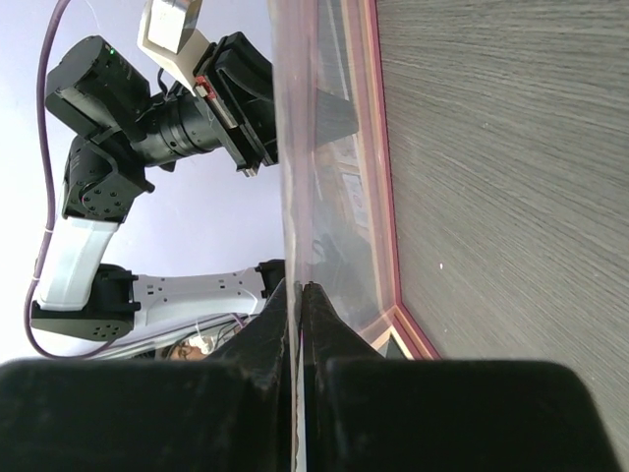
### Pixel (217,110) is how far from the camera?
About 33.8 centimetres.

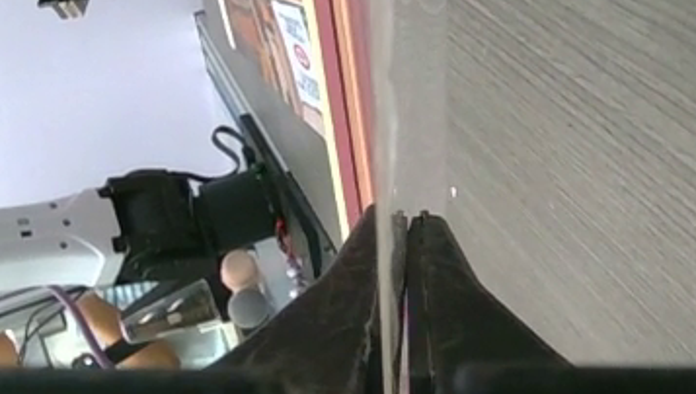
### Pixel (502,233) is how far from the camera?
About 29.6 centimetres.

